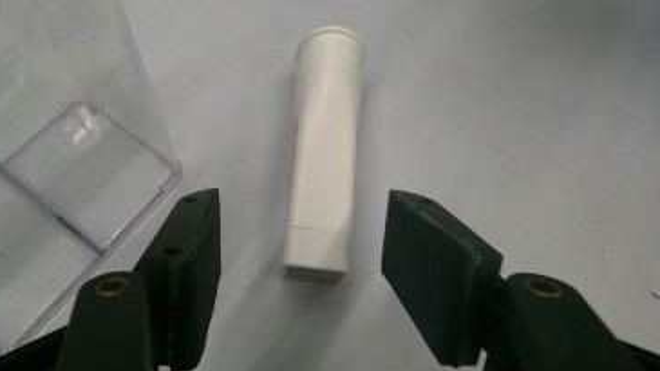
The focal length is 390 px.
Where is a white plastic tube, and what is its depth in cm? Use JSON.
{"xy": [331, 51], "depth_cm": 13.8}
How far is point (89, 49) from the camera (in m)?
0.169
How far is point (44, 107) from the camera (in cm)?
15.5
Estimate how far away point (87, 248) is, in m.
0.132
